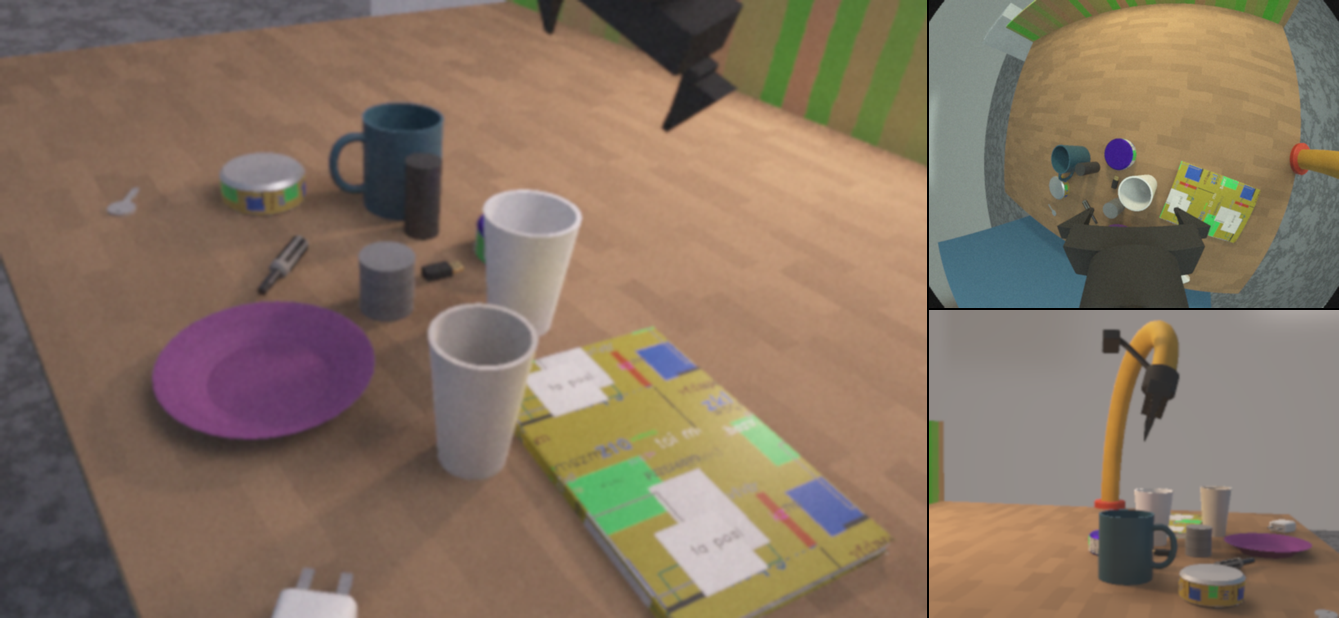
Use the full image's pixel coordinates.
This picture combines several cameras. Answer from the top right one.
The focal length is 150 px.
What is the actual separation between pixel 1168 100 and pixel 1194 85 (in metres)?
0.089

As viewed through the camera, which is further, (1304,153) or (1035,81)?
(1035,81)

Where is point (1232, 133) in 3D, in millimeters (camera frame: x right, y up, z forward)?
(250, 51, 327)

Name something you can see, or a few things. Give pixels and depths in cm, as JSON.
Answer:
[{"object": "can", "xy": [1120, 154], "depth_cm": 39.2}, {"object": "cylinder", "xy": [1113, 208], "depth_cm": 38.4}, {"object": "USB stick", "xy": [1115, 182], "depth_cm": 42.5}, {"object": "book", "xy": [1211, 201], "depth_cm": 33.5}, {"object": "screwdriver", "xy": [1087, 206], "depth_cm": 45.5}, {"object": "mug", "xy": [1063, 159], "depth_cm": 45.1}]

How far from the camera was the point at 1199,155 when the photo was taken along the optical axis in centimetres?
35.8

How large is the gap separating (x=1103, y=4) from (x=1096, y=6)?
33mm

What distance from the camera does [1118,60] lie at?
43.2 centimetres

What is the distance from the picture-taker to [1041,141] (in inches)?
21.85

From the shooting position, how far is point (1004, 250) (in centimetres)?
50.4

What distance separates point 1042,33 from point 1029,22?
0.416 feet

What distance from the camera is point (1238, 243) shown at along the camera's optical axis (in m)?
0.311

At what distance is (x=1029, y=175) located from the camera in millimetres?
593

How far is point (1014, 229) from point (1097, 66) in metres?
1.097

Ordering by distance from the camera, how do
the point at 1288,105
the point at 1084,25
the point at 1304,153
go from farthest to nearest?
1. the point at 1084,25
2. the point at 1288,105
3. the point at 1304,153

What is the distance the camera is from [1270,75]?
0.894ft

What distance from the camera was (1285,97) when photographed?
259 mm

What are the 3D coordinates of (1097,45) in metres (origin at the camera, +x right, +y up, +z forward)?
(-0.137, 0.410, 0.463)
